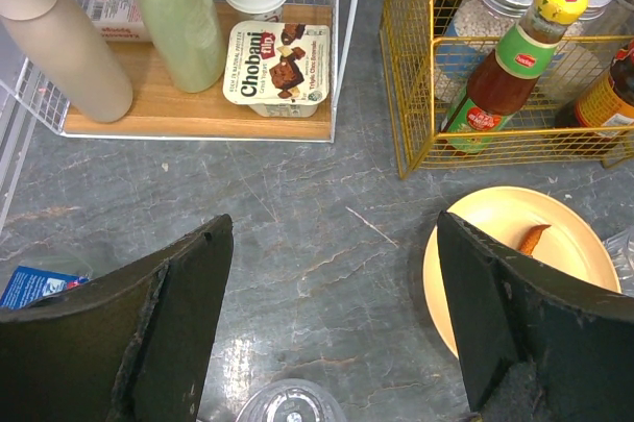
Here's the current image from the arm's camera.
> Cropping steadily from the right border, which object starts losing pixels first: the Chobani yogurt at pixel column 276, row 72 or the red-lidded jar?
The red-lidded jar.
> If the image is revealed gradually from the bottom up, which of the bottle at pixel column 43, row 18 or the red-lidded jar appears first?
The red-lidded jar.
> After img = np.fliplr(img), which side of the red-lidded jar is the bottle at pixel column 43, row 18 on, right or left?
Right.
> If the Chobani yogurt is to end up where the bottle at pixel column 43, row 18 is now, must it go right or left in the camera view?
Left.
